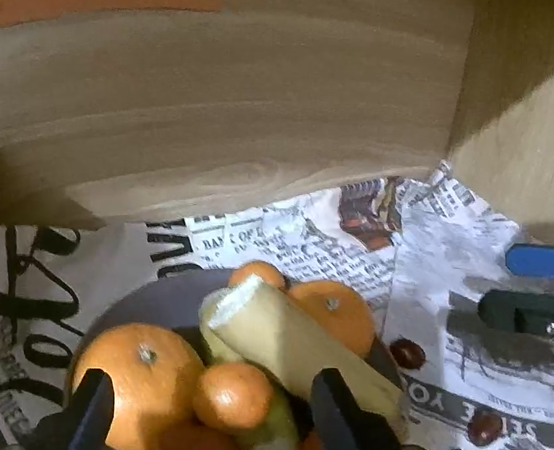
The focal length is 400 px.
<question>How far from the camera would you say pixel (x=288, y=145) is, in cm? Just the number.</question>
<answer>37.9</answer>
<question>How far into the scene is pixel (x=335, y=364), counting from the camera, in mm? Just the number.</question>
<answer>179</answer>
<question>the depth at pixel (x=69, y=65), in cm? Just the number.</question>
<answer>24.6</answer>
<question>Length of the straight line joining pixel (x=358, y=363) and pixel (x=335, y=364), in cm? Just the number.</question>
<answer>1.4</answer>
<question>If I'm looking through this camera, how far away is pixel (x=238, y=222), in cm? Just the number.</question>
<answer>37.6</answer>
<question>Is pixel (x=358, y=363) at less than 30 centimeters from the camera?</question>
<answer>yes</answer>
